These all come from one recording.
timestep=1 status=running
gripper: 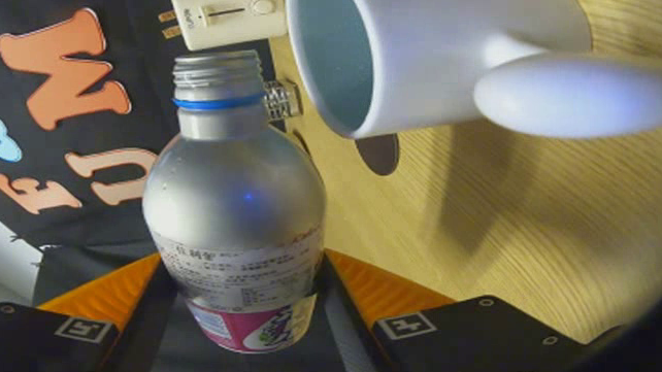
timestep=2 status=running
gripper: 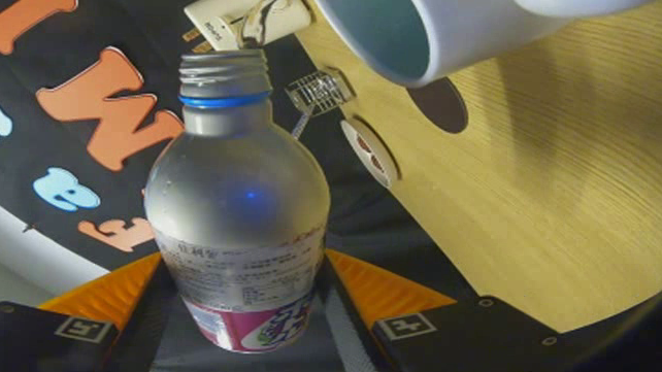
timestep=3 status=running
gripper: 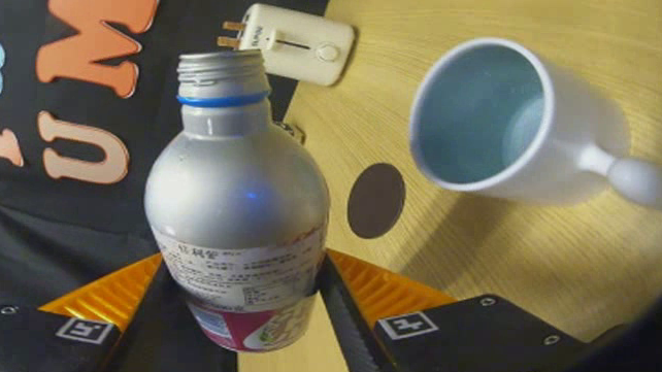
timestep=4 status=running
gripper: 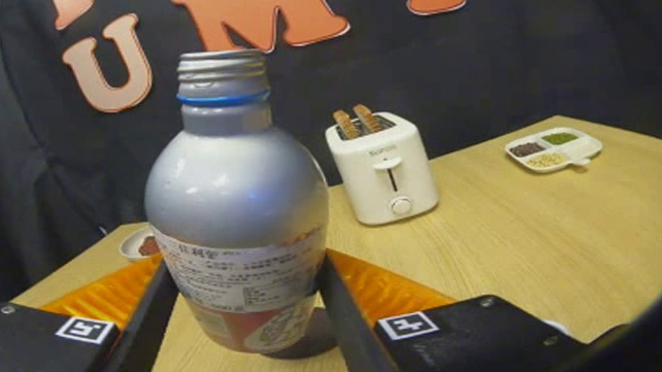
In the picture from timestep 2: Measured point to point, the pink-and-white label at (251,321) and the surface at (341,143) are 1.077 m apart.
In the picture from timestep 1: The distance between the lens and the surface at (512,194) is 0.172 m.
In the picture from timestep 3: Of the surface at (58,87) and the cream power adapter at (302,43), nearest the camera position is the cream power adapter at (302,43).
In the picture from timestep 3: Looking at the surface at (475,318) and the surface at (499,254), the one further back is the surface at (499,254).
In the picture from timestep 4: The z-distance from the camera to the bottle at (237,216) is 0.094 m.
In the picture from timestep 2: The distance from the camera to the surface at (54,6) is 0.461 m.
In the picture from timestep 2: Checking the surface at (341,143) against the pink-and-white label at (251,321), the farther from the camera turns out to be the surface at (341,143).
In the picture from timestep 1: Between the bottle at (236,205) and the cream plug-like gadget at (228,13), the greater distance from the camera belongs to the cream plug-like gadget.
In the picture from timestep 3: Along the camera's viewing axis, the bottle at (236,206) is 0.093 m out.
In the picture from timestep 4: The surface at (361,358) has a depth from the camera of 0.090 m.
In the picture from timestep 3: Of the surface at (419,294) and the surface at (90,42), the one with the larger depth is the surface at (90,42).
